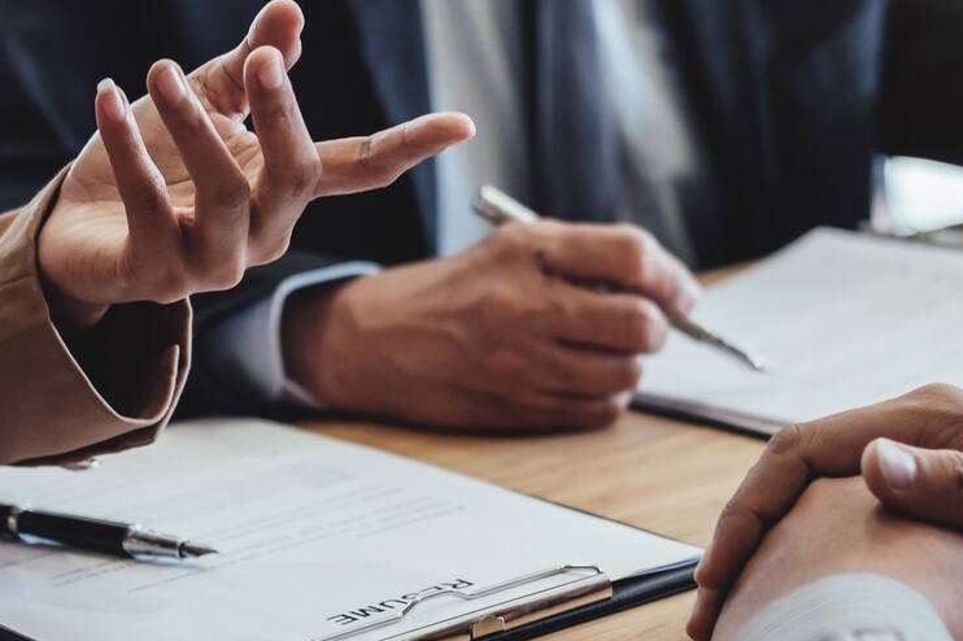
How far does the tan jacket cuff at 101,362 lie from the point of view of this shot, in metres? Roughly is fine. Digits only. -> 1.10
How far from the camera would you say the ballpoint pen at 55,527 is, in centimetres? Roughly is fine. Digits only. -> 107
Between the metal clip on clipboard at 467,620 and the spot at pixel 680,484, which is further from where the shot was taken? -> spot at pixel 680,484
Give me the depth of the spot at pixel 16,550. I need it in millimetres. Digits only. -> 1068
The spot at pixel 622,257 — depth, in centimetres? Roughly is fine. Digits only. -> 128
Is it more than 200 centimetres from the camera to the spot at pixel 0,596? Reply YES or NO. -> NO.
